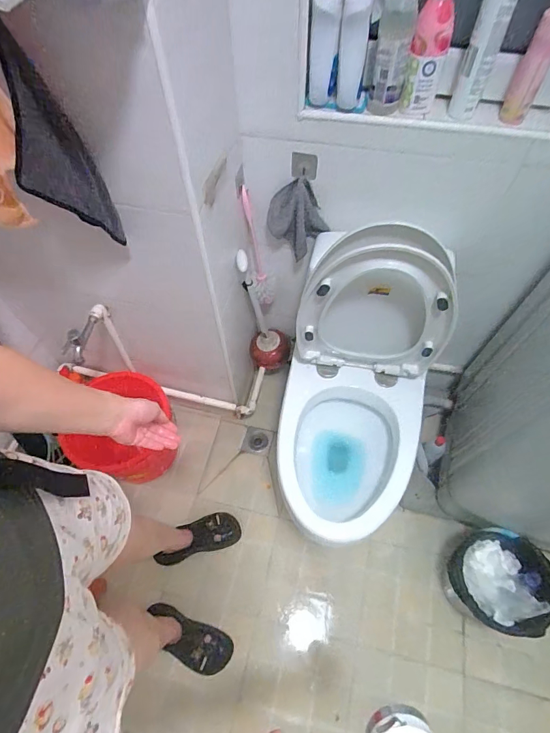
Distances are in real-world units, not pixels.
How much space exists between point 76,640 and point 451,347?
4.160ft

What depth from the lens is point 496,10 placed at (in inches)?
28.29

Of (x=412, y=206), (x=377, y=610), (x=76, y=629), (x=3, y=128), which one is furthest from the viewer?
(x=377, y=610)

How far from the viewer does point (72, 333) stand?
0.93 metres

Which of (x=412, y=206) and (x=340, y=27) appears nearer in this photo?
(x=340, y=27)

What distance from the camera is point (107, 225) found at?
730 mm

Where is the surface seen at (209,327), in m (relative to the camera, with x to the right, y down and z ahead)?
(-0.178, -0.103, 1.092)

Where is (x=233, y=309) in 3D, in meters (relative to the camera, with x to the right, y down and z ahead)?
(-0.124, -0.165, 1.189)

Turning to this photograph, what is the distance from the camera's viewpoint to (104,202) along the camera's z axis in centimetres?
68.4

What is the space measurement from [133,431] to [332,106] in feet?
2.60

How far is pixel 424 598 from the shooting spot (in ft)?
3.73

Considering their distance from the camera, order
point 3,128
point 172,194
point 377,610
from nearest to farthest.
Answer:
point 3,128
point 172,194
point 377,610

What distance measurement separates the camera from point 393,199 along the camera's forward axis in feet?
3.36

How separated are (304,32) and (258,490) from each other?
1.22 meters

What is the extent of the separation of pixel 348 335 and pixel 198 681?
1.05 m

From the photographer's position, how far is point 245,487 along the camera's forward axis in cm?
135.4

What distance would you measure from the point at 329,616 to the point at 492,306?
1.04 metres

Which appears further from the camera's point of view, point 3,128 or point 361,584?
point 361,584

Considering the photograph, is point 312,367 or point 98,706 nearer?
point 98,706

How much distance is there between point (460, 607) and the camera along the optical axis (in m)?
1.11

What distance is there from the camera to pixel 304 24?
2.748 feet

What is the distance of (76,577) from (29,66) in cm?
66.4

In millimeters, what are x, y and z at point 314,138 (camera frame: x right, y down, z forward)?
(90, -508, 915)
